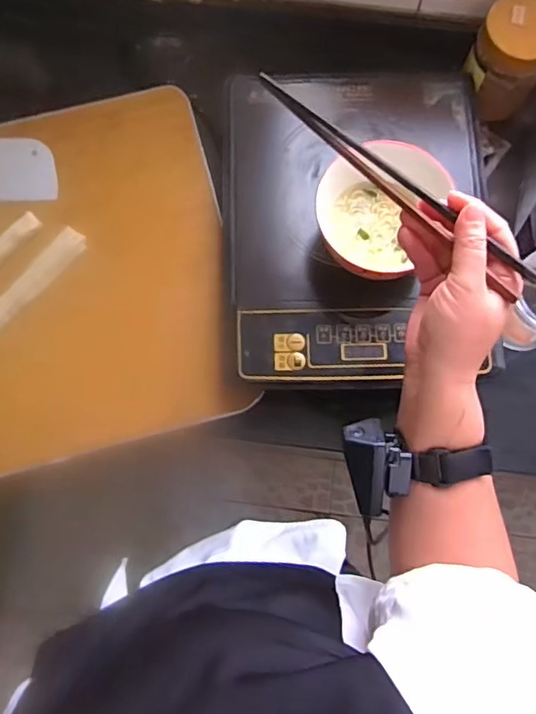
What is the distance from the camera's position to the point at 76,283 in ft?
2.019

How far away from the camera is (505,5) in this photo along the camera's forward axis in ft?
1.872

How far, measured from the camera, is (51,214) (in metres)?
0.617

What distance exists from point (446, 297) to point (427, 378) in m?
0.056

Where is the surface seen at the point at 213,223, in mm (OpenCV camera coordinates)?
(-59, -144, 597)

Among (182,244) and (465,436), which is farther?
(182,244)

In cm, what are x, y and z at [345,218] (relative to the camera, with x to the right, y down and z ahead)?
(7.6, -13.7, 54.3)

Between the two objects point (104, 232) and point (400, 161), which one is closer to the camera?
point (400, 161)

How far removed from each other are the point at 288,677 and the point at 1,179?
2.018ft

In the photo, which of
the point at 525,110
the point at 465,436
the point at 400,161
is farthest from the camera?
the point at 525,110

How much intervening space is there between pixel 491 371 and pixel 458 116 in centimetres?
28.2

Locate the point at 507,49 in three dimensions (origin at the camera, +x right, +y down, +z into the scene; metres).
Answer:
(0.244, -0.313, 0.562)

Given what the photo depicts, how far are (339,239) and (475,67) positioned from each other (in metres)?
0.265

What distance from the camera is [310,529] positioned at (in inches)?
21.53

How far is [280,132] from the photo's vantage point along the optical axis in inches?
23.76

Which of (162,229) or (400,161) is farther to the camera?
(162,229)

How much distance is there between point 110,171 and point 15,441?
0.320m

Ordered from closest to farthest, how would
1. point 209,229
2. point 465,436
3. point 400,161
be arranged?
1. point 465,436
2. point 400,161
3. point 209,229

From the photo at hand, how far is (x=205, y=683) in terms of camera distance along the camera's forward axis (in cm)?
24.7

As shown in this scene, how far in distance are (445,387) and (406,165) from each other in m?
0.245

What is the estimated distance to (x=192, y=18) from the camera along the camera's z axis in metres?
0.667

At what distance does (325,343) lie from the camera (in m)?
0.538

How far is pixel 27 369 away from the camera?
0.613m
